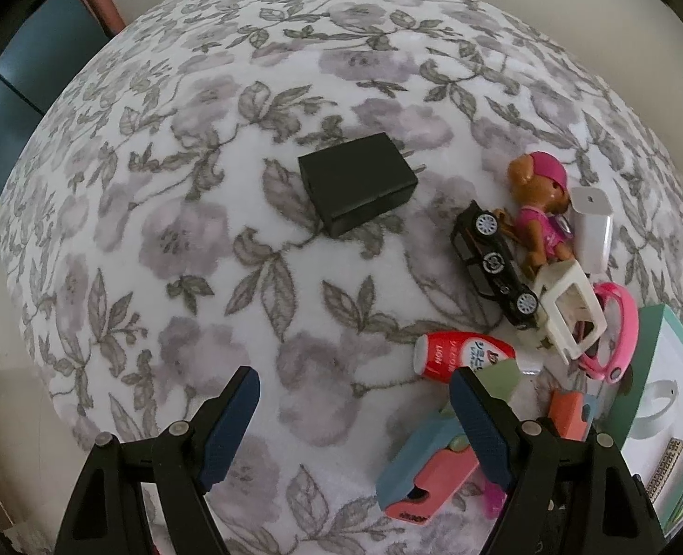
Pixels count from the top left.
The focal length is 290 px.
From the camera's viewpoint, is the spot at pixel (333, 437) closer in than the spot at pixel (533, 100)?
Yes

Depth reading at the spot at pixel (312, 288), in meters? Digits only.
0.152

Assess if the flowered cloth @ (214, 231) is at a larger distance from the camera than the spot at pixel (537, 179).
Yes

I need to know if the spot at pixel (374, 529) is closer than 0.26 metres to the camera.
Yes

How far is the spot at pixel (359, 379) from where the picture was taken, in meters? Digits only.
0.142

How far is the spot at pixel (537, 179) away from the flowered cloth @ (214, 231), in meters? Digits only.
0.192

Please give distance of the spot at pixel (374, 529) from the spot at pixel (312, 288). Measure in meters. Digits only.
0.153

